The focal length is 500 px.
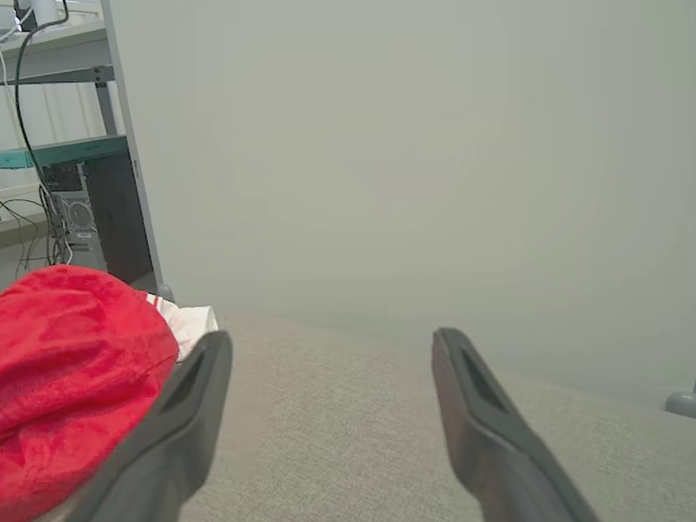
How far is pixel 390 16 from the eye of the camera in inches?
24.28

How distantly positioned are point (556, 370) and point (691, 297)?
0.590 feet

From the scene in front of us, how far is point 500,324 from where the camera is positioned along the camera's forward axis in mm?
682

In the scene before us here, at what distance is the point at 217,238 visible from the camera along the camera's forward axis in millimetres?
880

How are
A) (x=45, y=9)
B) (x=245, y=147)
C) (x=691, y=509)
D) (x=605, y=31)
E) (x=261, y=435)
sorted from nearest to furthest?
(x=691, y=509) < (x=261, y=435) < (x=605, y=31) < (x=245, y=147) < (x=45, y=9)

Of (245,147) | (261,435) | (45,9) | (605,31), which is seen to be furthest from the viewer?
(45,9)

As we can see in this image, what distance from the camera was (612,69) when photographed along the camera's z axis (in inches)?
20.98

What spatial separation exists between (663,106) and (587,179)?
102 mm

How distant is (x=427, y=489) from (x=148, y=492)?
25.7cm

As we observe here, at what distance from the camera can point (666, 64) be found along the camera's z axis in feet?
1.67

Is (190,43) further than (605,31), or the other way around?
(190,43)

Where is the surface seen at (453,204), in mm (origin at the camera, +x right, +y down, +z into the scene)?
(137, -73, 661)

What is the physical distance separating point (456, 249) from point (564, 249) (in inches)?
5.24

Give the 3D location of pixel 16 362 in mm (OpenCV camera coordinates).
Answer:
(-220, 68, 317)

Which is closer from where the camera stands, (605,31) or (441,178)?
(605,31)

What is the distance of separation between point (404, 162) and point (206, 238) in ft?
1.34

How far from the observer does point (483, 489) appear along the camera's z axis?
8.0 centimetres

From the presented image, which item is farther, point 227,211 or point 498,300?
point 227,211

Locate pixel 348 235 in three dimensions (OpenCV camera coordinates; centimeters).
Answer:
(0.0, -3.7, 75.0)

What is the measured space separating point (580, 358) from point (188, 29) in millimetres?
741

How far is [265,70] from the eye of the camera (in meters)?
0.72

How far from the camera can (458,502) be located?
281 millimetres

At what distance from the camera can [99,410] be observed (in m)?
0.34
